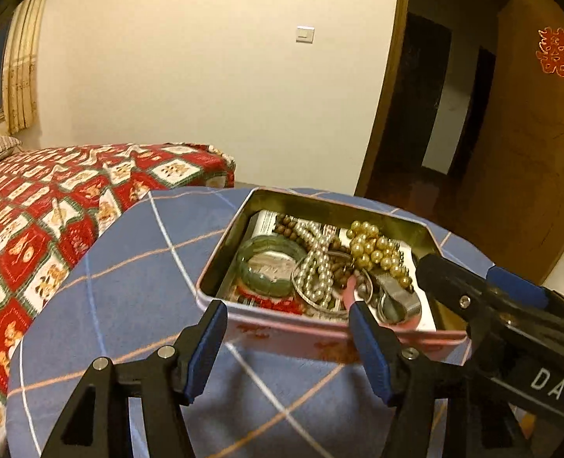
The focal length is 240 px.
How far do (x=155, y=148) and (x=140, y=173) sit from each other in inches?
7.15

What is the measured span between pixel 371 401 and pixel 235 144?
4.561ft

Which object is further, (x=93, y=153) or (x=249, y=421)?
(x=93, y=153)

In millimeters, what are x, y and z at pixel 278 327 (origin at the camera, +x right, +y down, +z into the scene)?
(-2, 57, 131)

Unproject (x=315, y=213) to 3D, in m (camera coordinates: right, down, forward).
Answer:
(0.036, -0.016, 0.257)

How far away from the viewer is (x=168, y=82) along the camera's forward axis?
1.142m

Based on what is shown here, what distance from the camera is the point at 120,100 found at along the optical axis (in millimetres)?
1215

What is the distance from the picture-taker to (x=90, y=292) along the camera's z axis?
15.2cm

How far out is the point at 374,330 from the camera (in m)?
0.088

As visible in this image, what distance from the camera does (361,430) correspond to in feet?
0.343

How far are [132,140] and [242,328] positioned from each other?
1767mm

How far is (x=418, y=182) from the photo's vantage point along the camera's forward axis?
2443 mm

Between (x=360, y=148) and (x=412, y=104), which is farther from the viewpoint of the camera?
(x=412, y=104)

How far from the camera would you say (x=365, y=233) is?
0.699 feet

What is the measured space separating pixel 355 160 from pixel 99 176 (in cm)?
122.7

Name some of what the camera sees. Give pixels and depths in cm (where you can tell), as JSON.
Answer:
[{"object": "shallow pink tin", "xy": [324, 331], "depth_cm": 12.9}, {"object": "blue checked counter", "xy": [128, 286], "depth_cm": 17.0}, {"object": "green bangle", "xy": [271, 262]}]

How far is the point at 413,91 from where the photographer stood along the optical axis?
211.1 cm

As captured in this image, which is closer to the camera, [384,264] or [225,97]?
[384,264]
